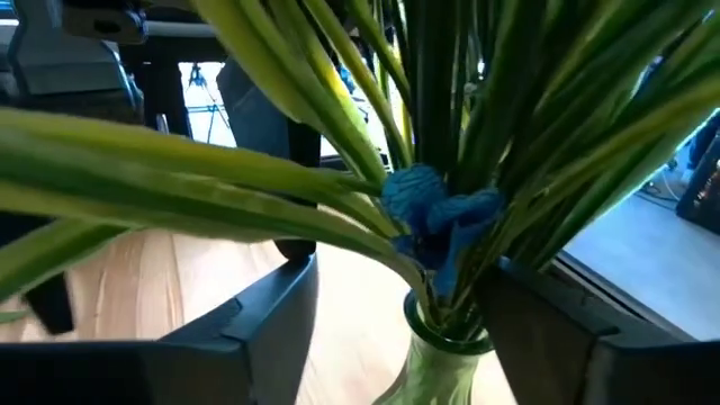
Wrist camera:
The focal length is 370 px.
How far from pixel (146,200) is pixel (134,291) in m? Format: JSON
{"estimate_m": 0.274}
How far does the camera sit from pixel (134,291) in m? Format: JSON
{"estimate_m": 0.289}
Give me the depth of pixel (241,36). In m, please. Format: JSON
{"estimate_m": 0.072}
